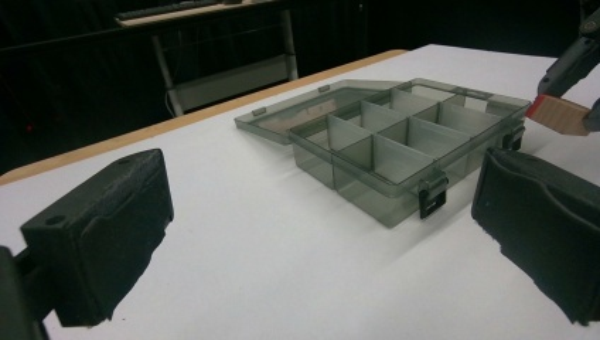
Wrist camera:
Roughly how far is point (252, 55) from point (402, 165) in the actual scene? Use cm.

approx. 152.5 cm

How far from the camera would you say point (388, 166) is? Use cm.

approx. 26.9 cm

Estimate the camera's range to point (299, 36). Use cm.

approx. 165.5 cm

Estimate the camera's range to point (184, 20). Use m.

approx. 0.957 m

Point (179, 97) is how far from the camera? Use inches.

approx. 57.7 in

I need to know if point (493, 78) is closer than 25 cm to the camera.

no

